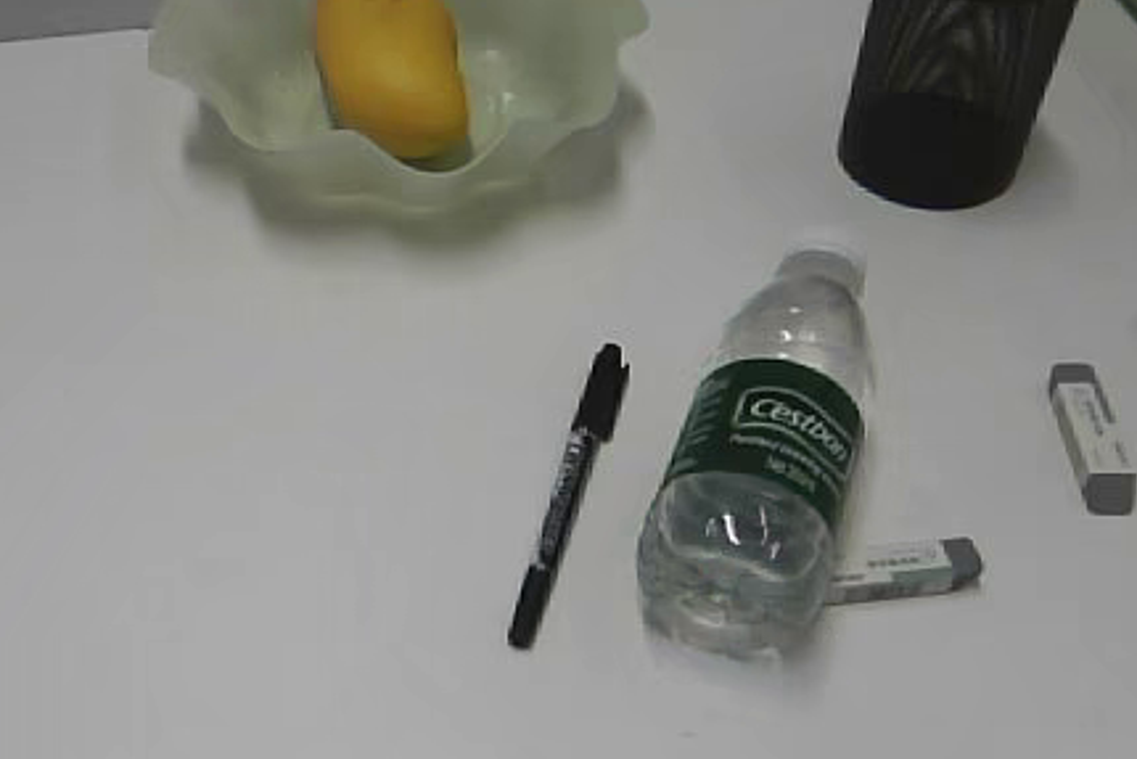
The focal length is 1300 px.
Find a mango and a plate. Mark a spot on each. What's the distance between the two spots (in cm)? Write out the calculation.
Mango: pixel (390, 56), depth ≈ 55.2 cm
Plate: pixel (540, 75), depth ≈ 61.7 cm
Gap across the image ≈ 6.8 cm
Depth gap = 61.7 - 55.2 = 6.5 cm
Distance = √(gap across the image² + depth gap²) = √(6.8² + 6.5²) = 9.4 cm
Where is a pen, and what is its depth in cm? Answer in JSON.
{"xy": [567, 490], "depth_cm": 45.1}
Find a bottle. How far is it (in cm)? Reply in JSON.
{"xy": [762, 474], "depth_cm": 39.1}
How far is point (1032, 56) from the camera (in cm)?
51.2
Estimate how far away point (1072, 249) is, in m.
0.543
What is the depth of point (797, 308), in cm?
44.1
